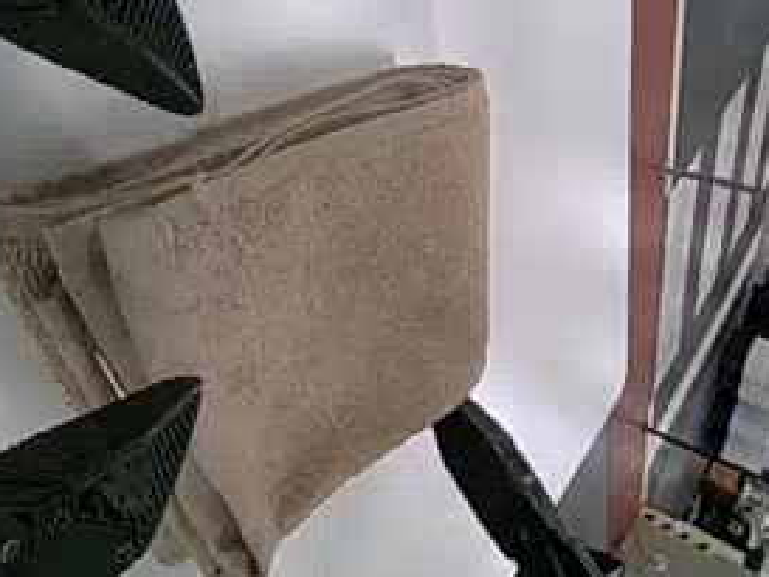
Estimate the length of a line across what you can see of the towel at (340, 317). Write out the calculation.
True size: about 18.5 cm
Endpoints: (77, 405), (485, 269)
Size in the image = sqrt((485 - 77)^2 + (405 - 269)^2) = 430 px
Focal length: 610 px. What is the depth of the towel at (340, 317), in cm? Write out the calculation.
Depth = focal length * true size / size in the image = 610 * 18.5 / 430 = 26.2 cm
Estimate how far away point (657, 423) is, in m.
5.302
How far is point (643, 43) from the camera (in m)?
2.651
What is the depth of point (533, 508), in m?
0.300
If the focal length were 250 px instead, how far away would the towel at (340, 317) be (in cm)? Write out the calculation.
Depth = focal length * true size / size in the image = 250 * 18.5 / 430 = 10.8 cm
